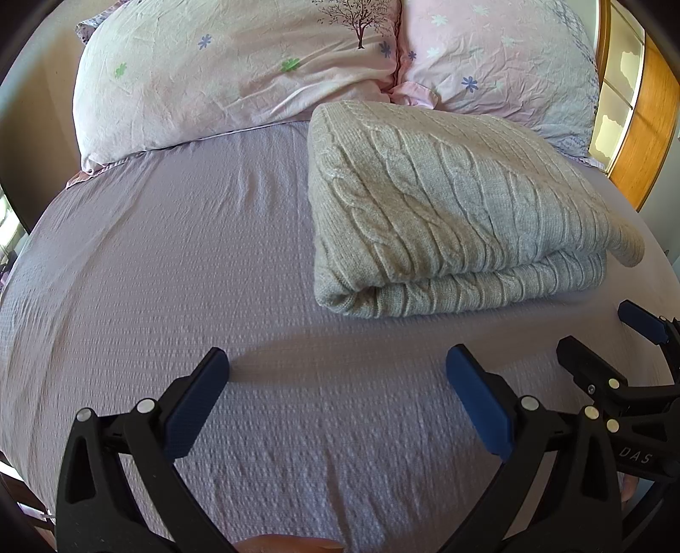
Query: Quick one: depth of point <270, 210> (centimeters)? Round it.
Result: Seen from the camera, point <270, 210> lies at a depth of 18 centimeters.
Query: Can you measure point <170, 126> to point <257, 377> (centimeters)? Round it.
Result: As the crow flies, point <170, 126> to point <257, 377> is 33 centimeters.
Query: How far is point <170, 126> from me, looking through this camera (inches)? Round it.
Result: Point <170, 126> sits 9 inches from the camera.
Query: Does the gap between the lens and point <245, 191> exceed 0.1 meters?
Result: Yes
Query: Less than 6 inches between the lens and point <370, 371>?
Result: Yes
